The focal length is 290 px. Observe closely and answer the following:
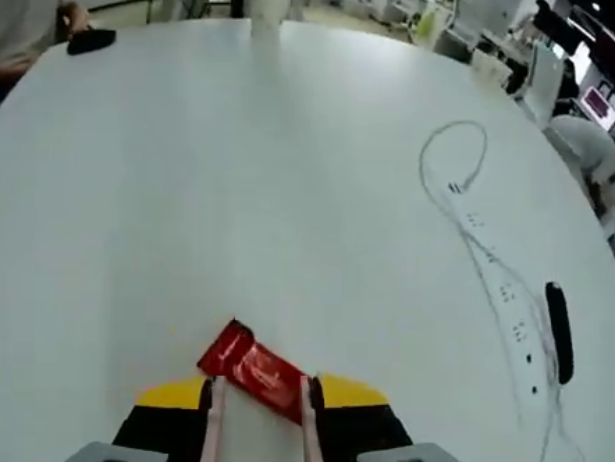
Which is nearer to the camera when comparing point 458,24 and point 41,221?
point 41,221

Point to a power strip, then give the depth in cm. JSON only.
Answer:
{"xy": [504, 308], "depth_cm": 23.2}

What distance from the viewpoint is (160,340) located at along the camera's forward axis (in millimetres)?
154

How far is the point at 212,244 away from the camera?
0.651 feet

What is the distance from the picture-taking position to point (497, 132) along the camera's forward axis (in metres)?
0.45

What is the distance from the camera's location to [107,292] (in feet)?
0.52

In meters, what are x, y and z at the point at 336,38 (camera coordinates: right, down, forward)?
(0.071, -0.385, 0.500)

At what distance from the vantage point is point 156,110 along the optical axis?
26.7 cm

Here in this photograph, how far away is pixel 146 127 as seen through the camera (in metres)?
0.25

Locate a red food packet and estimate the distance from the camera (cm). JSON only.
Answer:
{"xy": [258, 372], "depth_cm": 15.1}

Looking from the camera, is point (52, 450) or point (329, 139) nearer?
point (52, 450)

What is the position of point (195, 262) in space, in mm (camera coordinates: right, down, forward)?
(-75, 21, 188)

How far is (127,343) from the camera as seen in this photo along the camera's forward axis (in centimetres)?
14.7

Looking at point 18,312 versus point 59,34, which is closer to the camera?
point 18,312

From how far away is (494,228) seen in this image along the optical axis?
0.29 m

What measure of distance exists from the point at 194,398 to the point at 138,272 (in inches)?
4.95

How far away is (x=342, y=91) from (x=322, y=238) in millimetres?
241

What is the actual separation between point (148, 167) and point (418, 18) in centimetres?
428.4

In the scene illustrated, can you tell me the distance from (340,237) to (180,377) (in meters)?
0.15
